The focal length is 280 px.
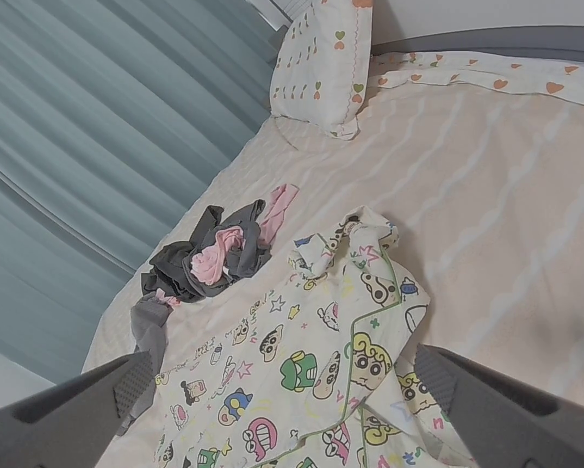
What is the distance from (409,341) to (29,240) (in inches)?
84.16

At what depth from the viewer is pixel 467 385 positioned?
0.217ft

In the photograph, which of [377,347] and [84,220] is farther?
[84,220]

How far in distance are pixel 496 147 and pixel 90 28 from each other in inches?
69.80

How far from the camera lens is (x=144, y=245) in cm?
164.4

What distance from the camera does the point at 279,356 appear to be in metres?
0.351

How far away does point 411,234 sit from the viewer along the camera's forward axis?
32.6 cm

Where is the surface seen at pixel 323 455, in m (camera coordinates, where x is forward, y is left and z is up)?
(0.233, -0.033, -0.213)

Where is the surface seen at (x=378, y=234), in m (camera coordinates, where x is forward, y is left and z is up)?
(0.281, -0.088, -0.001)

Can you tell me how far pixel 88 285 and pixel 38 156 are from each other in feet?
2.995

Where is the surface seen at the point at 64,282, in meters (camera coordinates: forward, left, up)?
(1.584, 1.559, -0.358)

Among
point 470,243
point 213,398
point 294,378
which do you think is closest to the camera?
point 470,243

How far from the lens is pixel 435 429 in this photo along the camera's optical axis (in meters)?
0.181

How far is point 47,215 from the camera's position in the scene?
1.362 m

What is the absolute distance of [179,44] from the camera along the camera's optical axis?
48.15 inches

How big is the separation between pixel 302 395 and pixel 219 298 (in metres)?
0.320

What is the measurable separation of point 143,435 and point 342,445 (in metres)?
0.459

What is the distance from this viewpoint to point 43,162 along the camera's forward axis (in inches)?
48.86

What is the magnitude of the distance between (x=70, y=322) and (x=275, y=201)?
6.935 feet

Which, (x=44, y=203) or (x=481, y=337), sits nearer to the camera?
(x=481, y=337)

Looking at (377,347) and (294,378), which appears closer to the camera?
(377,347)

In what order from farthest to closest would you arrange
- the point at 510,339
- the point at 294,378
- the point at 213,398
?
1. the point at 213,398
2. the point at 294,378
3. the point at 510,339

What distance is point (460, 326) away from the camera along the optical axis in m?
0.220
